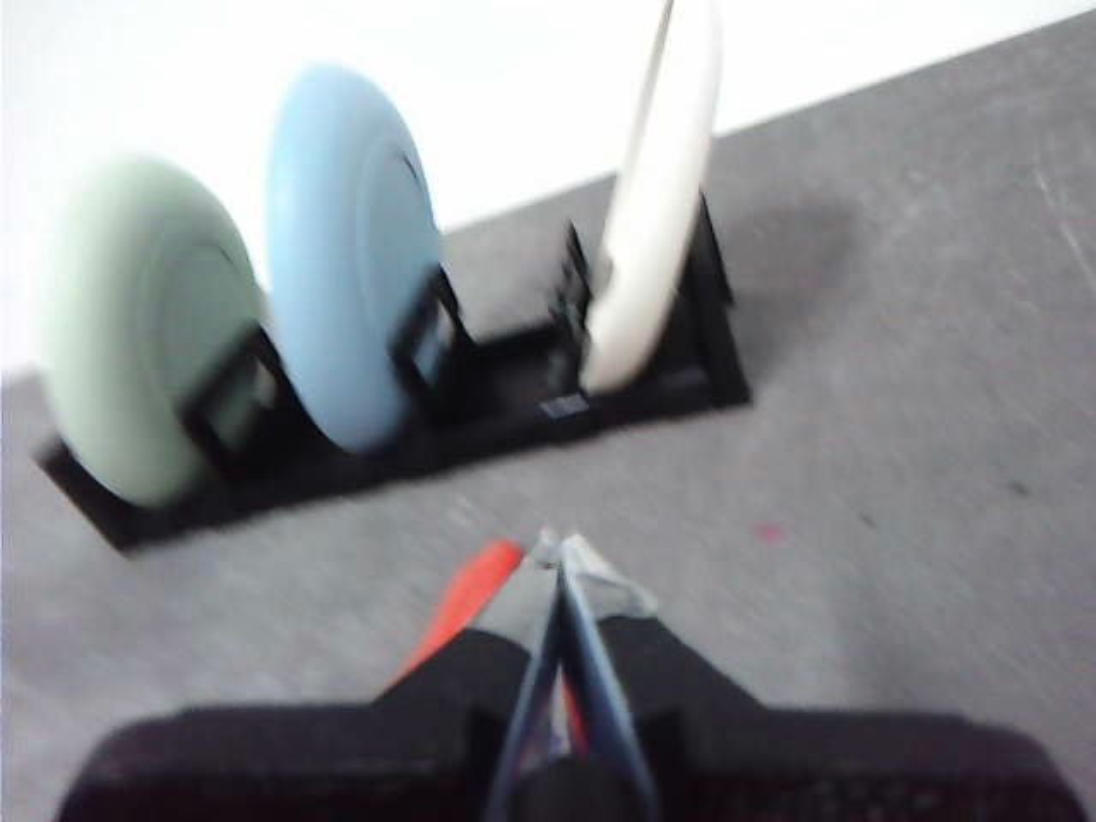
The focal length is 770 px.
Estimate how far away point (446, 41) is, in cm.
69.0
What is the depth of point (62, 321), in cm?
35.6
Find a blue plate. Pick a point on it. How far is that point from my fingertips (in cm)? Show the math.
Where the fingertips would meet: at (560, 557), depth ≈ 13.4 cm
Blue plate: at (351, 232), depth ≈ 34.0 cm
Forward = object depth - fingertip depth = 34.0 - 13.4 = 20.6 cm
Right of the fingertips ≈ -9.2 cm
Down from the fingertips ≈ -10.4 cm
Straight-line distance = √(forward² + right² + down²) = √(20.6² + (-9.2)² + (-10.4)²) = 24.8 cm
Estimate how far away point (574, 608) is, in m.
0.10
